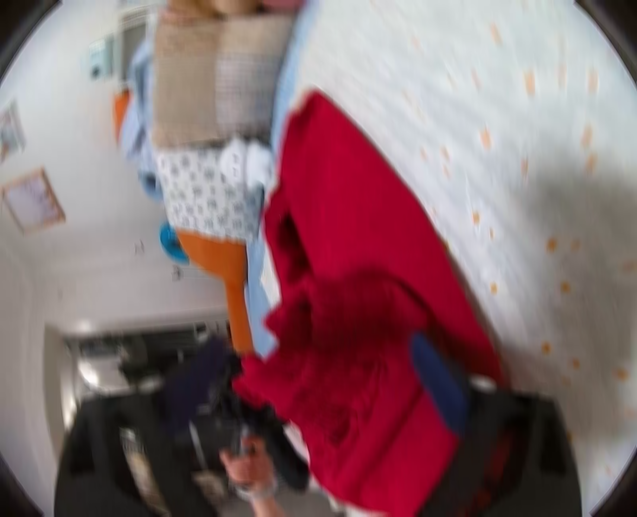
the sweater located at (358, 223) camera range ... 20 cm
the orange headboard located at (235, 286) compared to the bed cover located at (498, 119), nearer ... the bed cover
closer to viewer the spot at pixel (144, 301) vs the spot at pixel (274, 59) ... the spot at pixel (274, 59)
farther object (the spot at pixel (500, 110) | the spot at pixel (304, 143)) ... the spot at pixel (304, 143)
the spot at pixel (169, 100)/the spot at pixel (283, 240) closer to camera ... the spot at pixel (283, 240)
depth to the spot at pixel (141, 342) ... 228 cm
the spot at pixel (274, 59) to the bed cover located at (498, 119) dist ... 55 cm
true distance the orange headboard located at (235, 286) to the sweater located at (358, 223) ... 136 cm
